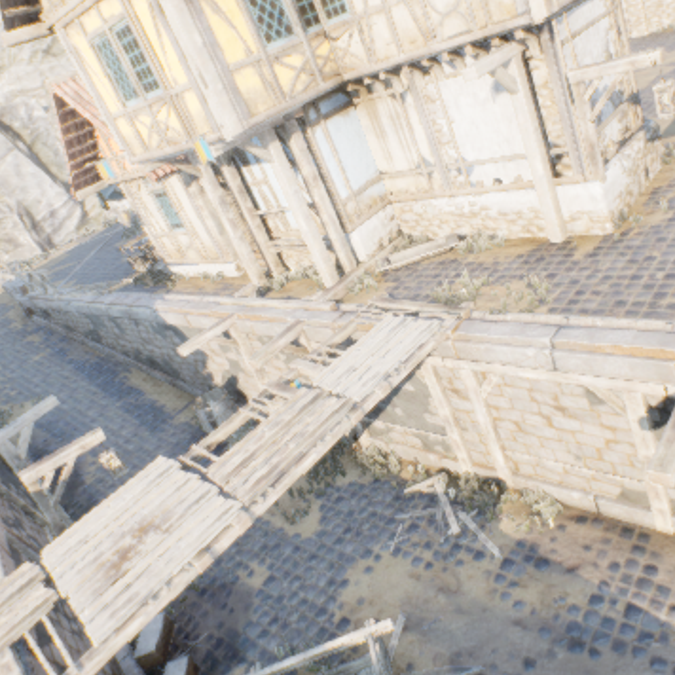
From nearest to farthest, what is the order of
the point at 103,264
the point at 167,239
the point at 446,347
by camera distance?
the point at 446,347
the point at 167,239
the point at 103,264

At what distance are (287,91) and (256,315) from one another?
16.2ft

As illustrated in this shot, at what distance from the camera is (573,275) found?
9970 mm

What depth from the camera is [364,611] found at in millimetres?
10362

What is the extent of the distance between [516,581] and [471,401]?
2.84 m

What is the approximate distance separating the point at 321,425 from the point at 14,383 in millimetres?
17833

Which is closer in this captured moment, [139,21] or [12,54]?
[139,21]

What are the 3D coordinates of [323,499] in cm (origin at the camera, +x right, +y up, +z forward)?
(-23, -332, 1308)

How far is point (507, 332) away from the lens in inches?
358

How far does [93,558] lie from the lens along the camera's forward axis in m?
8.39

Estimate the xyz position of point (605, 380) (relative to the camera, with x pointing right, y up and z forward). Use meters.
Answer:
(3.70, -0.56, 8.10)

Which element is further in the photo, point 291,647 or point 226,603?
point 226,603

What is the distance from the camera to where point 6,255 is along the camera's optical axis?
47325 millimetres

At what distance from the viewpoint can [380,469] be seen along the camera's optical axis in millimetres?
13120

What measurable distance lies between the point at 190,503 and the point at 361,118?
8.89 m

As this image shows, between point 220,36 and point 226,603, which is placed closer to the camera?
point 220,36

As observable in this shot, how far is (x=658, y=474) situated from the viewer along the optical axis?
6.48 m

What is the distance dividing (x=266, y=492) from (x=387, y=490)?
477 centimetres

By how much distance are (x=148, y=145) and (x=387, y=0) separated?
560 cm

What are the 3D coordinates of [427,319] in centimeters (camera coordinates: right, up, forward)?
(160, 35, 1045)

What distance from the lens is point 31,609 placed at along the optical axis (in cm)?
810

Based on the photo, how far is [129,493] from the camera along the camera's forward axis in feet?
30.7

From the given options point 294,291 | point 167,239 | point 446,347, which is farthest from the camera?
point 167,239
